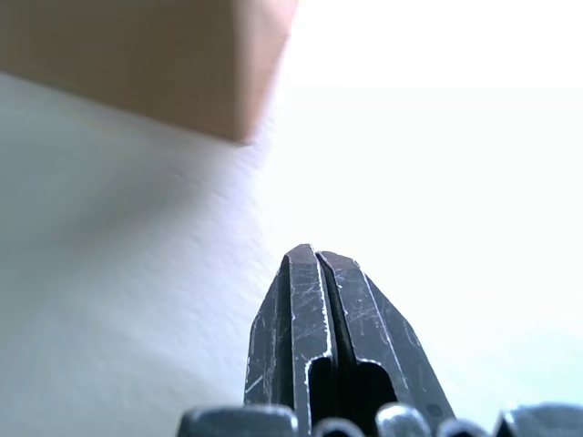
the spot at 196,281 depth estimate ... 12.4 centimeters.
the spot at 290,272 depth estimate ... 7.4 centimeters.
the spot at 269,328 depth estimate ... 6.5 centimeters.
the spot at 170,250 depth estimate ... 12.9 centimeters.
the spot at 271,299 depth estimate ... 7.0 centimeters.
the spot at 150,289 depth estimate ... 12.2 centimeters.
